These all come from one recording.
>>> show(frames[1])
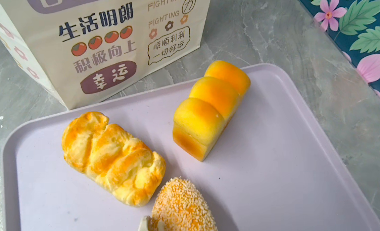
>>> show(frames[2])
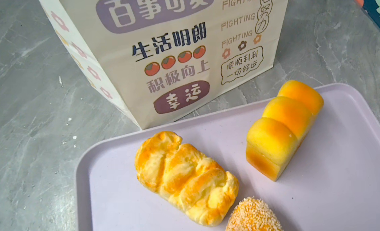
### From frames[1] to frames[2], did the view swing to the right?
no

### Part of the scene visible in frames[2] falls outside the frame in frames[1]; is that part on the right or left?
left

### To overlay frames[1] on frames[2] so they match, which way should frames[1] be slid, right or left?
right

